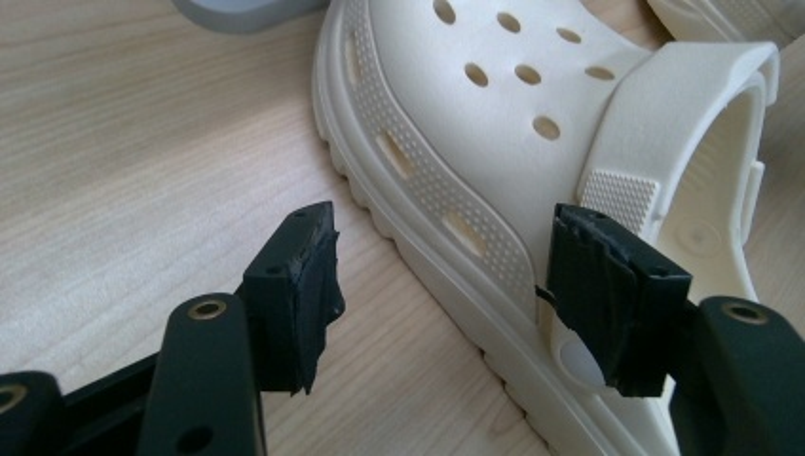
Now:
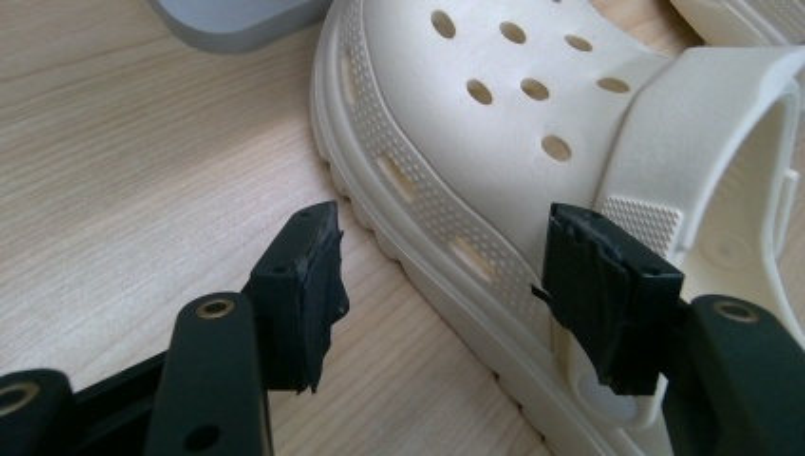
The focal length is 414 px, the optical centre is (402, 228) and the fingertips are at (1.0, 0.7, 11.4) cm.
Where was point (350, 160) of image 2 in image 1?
[349, 139]
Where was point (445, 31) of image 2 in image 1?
[445, 17]
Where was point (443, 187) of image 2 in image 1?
[439, 163]
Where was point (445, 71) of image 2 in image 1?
[444, 54]
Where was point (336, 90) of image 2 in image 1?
[339, 70]
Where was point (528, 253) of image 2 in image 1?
[521, 231]
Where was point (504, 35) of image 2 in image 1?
[500, 24]
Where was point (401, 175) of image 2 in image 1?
[399, 153]
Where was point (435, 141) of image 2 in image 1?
[433, 121]
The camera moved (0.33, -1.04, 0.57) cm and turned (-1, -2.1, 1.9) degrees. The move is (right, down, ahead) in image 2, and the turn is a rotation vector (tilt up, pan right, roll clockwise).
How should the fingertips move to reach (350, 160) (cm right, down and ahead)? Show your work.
In image 1: (349, 139)
Lens distortion: small
Corrected for the turn = (349, 139) rotated by (1, 2.1, -1.9) degrees = (361, 133)
Disparity in y = 133 - 160 = -27 px
Pixels from centre = 133 - 228 = -95 px
Depth = (focal length * move down - pixels from centre * move ahead) / disparity = (414 * (-1.04) - (-95) * 0.57) / (-27) = (-430.56 - (-54.15)) / (-27) = -376.41 / (-27) = 13.9 cm
Right of the camera = (x - centre x) * depth / focal length = (350 - 402) * 13.9 / 414 = -1.7 cm
Down from the camera = (y - centre y) * depth / focal length = (160 - 228) * 13.9 / 414 = -2.3 cm
Offset = (right, down, depth) - fingertips = (-1.7, -2.3, 13.9) - (1.0, 0.7, 11.4) = (-2.7, -3.0, 2.5) cm
Between the fingers? no
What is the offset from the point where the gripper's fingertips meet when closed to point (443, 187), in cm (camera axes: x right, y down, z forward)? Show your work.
In image 1: (439, 163)
Lens distortion: small
Corrected for the turn = (439, 163) rotated by (1, 2.1, -1.9) degrees = (452, 154)
Disparity in y = 154 - 187 = -33 px
Pixels from centre = 154 - 228 = -74 px
Depth = (focal length * move down - pixels from centre * move ahead) / disparity = (414 * (-1.04) - (-74) * 0.57) / (-33) = (-430.56 - (-42.18)) / (-33) = -388.38 / (-33) = 11.8 cm
Right of the camera = (x - centre x) * depth / focal length = (443 - 402) * 11.8 / 414 = 1.2 cm
Down from the camera = (y - centre y) * depth / focal length = (187 - 228) * 11.8 / 414 = -1.2 cm
Offset = (right, down, depth) - fingertips = (1.2, -1.2, 11.8) - (1.0, 0.7, 11.4) = (0.2, -1.9, 0.4) cm
Between the fingers? maybe
